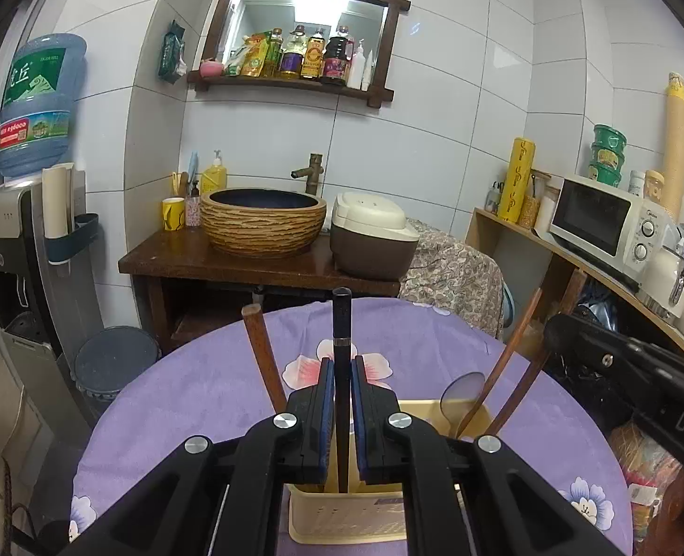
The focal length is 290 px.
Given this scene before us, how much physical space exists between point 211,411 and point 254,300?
2.292 feet

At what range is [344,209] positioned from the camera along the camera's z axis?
684 millimetres

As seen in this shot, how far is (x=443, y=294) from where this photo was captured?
76.2 cm

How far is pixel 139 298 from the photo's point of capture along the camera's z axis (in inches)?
29.15

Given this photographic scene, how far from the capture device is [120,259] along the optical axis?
0.611 meters

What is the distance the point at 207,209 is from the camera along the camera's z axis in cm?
68.8

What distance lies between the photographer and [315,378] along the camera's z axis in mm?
383

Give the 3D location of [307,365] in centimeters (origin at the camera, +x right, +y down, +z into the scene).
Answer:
(-4.9, 12.6, 40.2)

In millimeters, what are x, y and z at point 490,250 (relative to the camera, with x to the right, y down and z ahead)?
(722, -139, 1272)

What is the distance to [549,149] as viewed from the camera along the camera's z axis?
90.5cm

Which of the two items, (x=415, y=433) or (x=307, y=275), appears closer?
(x=415, y=433)

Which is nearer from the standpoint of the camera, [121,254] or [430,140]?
[121,254]

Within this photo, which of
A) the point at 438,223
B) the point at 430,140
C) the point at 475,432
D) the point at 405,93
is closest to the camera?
the point at 475,432

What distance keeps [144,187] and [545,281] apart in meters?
1.458

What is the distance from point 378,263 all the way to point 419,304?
6.22 inches

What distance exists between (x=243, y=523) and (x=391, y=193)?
1173mm

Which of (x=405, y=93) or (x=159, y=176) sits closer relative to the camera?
(x=159, y=176)

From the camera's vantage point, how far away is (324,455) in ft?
0.223

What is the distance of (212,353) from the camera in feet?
1.259

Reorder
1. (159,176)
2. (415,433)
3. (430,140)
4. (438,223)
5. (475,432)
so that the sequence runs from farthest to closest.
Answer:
1. (438,223)
2. (430,140)
3. (159,176)
4. (475,432)
5. (415,433)

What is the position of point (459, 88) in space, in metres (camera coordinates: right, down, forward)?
(0.493, -0.805, 0.945)

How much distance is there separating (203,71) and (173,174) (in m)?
0.404

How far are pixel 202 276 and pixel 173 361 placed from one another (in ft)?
1.173
